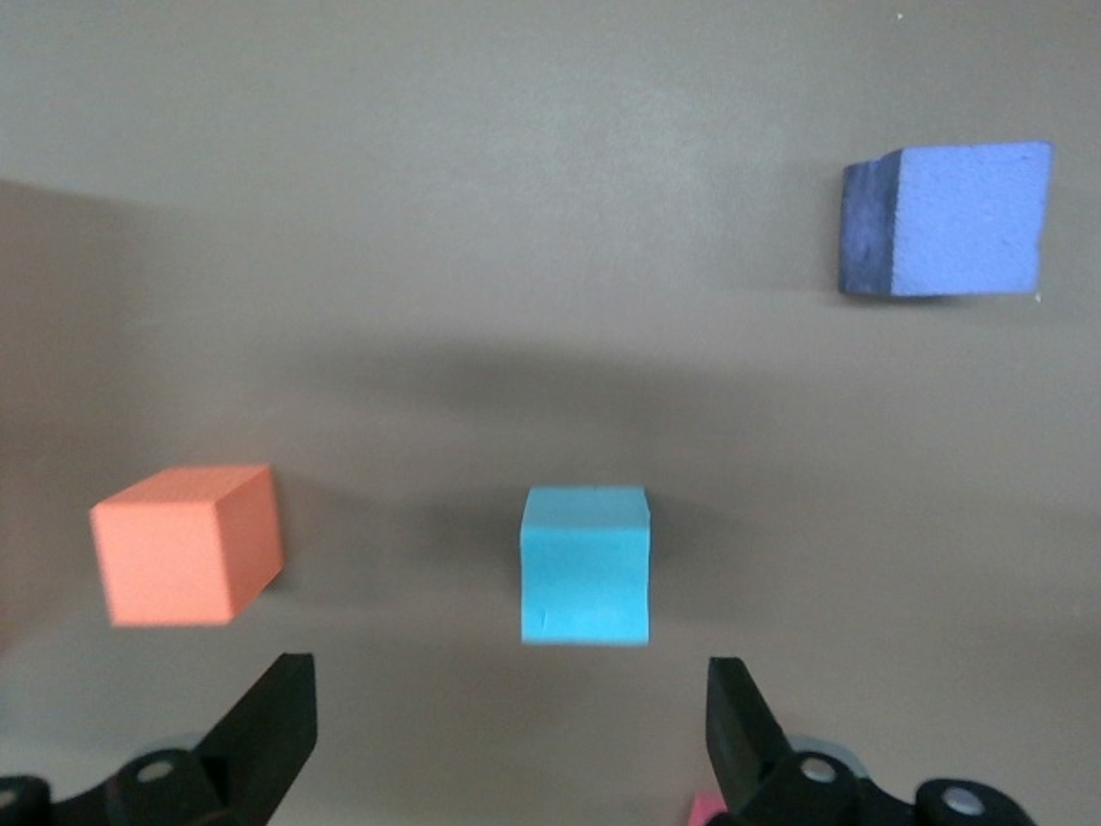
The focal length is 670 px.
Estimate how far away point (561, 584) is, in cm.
31.5
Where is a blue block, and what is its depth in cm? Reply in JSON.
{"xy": [938, 219], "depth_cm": 26.9}
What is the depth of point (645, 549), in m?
0.310
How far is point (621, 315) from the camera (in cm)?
34.1
